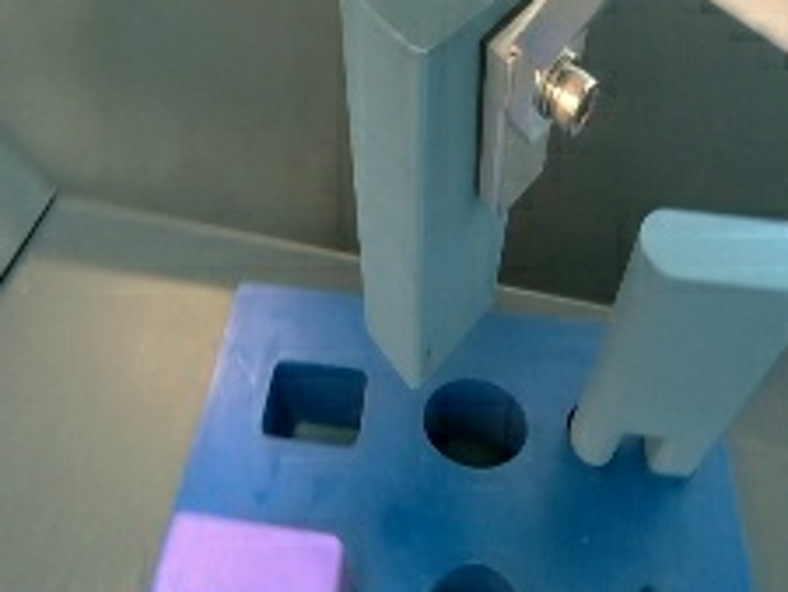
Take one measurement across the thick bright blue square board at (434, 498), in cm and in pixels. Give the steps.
True size ≈ 22.7 cm
Opposite edges: (187, 471), (740, 532)
Size in the image = √((740 − 187)² + (532 − 471)²) = 556 px
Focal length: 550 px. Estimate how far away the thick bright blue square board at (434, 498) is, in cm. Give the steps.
Distance from the camera = focal length × true size / size in the image = 550 × 22.7 / 556 = 22.5 cm
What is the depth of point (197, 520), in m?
0.17
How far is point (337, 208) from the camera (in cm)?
33.2
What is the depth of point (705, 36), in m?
0.25
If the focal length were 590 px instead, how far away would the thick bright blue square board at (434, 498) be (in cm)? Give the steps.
Distance from the camera = focal length × true size / size in the image = 590 × 22.7 / 556 = 24.1 cm
